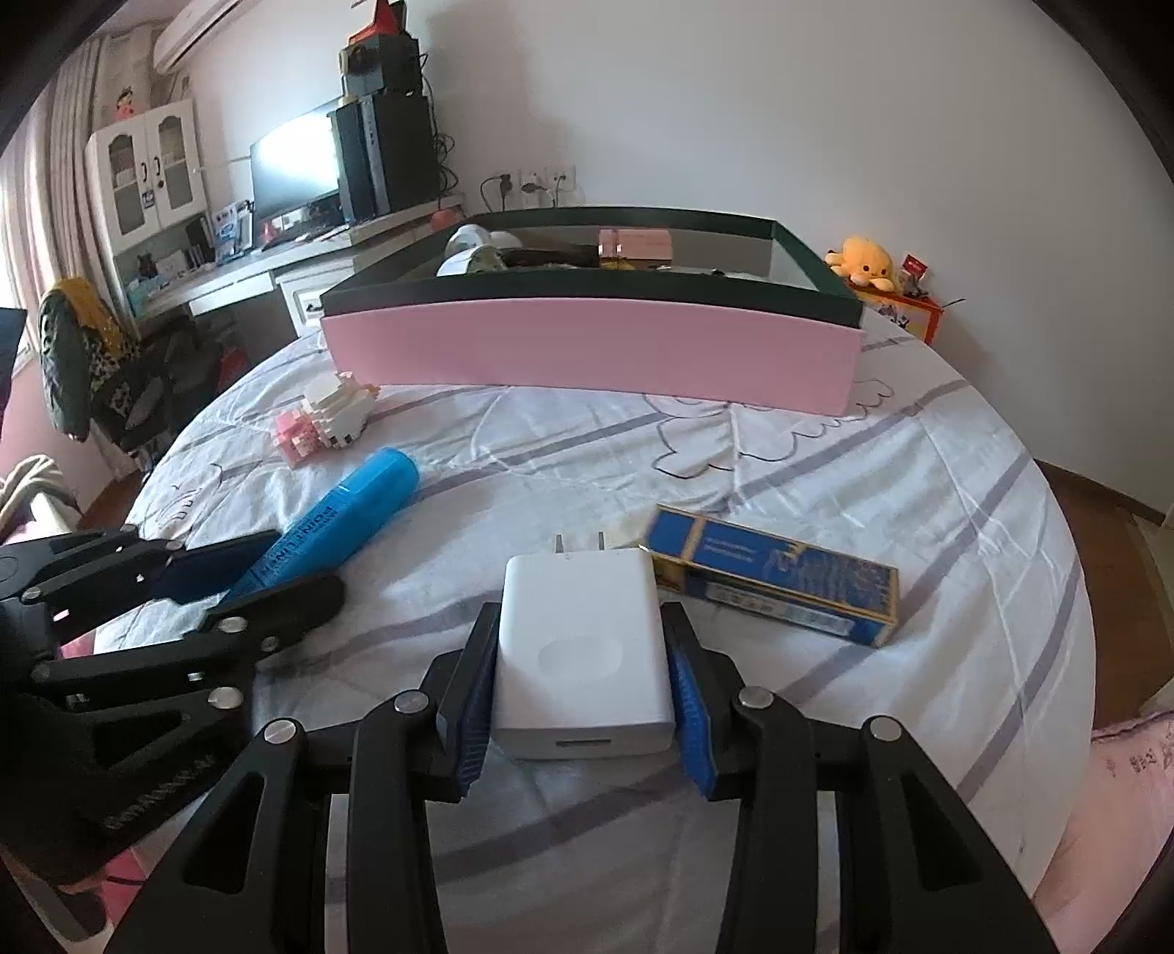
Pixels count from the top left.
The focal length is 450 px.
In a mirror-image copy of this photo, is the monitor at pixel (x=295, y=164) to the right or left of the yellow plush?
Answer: Right.
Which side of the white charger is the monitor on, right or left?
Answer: Left.
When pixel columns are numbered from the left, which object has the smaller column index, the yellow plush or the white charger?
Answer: The white charger.
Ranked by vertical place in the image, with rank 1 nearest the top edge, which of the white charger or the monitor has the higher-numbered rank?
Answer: The white charger.
